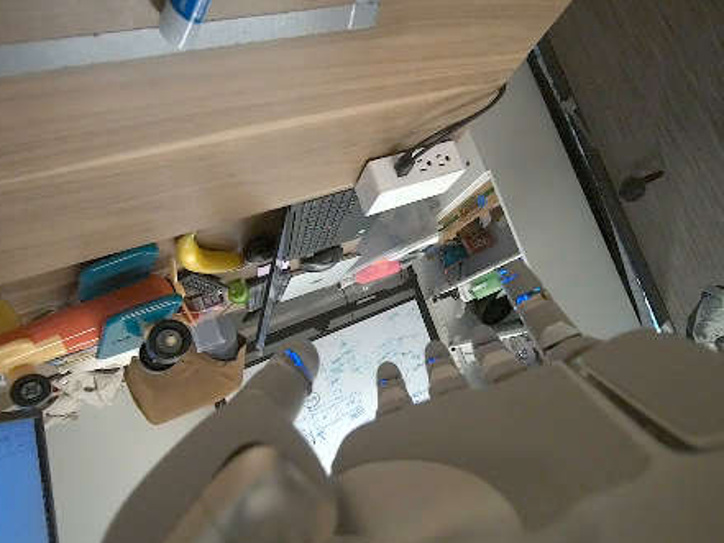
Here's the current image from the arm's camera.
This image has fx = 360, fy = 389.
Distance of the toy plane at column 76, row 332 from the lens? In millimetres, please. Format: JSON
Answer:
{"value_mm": 518}
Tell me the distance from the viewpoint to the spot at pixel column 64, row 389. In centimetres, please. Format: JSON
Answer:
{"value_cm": 131.4}
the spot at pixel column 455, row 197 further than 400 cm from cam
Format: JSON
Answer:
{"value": false}
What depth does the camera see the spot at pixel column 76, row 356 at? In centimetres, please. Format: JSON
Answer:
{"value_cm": 73.5}
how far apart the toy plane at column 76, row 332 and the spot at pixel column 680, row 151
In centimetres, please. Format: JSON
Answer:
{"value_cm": 177.4}
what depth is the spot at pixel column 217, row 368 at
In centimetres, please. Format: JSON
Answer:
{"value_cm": 169.9}
